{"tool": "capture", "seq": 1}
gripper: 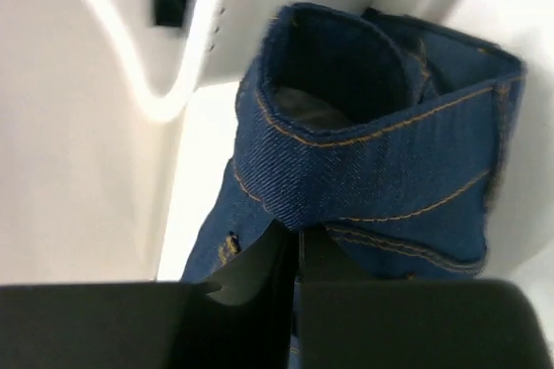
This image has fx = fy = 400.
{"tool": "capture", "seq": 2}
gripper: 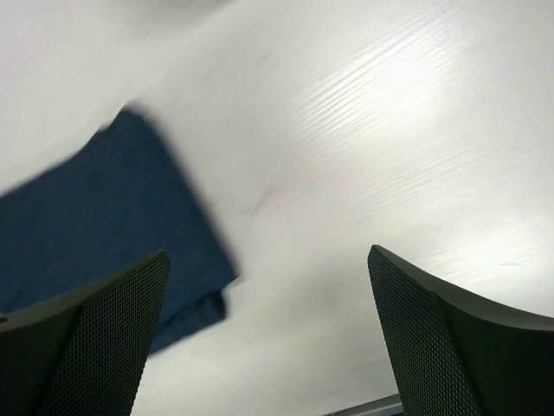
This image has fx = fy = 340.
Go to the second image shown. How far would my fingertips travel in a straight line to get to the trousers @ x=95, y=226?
330 millimetres
